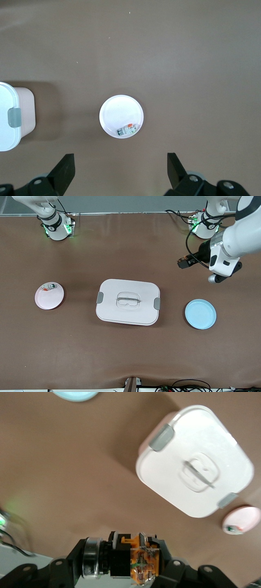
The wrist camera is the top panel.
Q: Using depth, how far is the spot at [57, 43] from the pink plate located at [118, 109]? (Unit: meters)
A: ~0.374 meters
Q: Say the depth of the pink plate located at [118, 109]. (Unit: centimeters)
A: ~67.1 centimeters
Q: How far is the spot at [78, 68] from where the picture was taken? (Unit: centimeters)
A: ~66.0 centimeters
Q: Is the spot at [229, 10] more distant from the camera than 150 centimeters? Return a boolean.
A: false
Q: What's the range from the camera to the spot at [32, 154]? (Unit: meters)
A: ~0.697 meters
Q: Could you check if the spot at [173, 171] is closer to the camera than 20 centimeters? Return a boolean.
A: true
